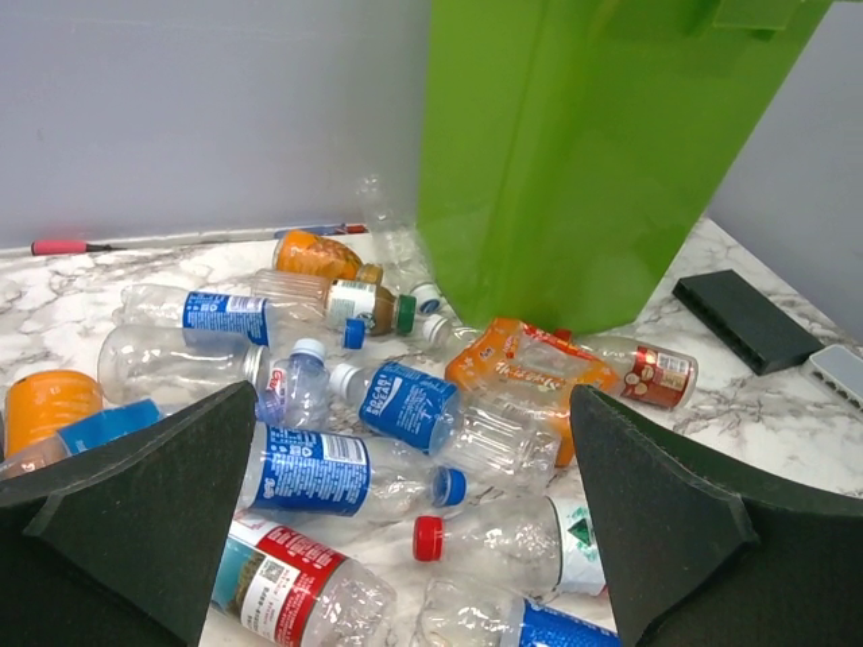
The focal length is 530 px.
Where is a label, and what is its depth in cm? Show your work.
Location: (406, 401)
Endpoints: (369, 388), (440, 418)
Apparent span = sqrt((440 - 369)^2 + (418 - 388)^2) = 77 px
Physical span ≈ 6.8 cm
Distance from the camera = focal length * physical span / apparent span = 530 * 6.8 / 77 = 46.8 cm
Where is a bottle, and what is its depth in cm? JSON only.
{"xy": [529, 545], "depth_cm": 38.2}
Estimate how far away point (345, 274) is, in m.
0.581
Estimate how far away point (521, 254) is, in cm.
49.2
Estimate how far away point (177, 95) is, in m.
0.567
